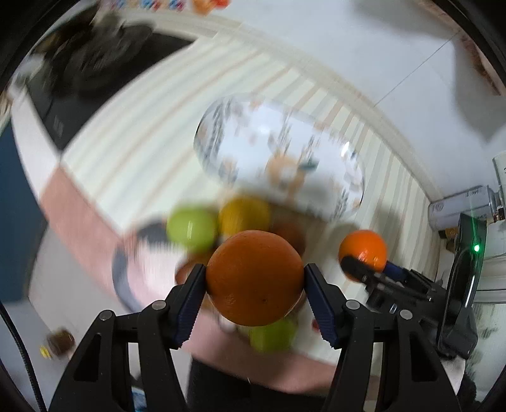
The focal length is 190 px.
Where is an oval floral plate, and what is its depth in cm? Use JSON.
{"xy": [266, 148], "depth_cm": 27.1}
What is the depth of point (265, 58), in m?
0.325
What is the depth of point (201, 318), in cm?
21.7
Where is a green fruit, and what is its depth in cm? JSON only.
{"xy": [192, 228], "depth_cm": 18.8}
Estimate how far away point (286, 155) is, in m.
0.276
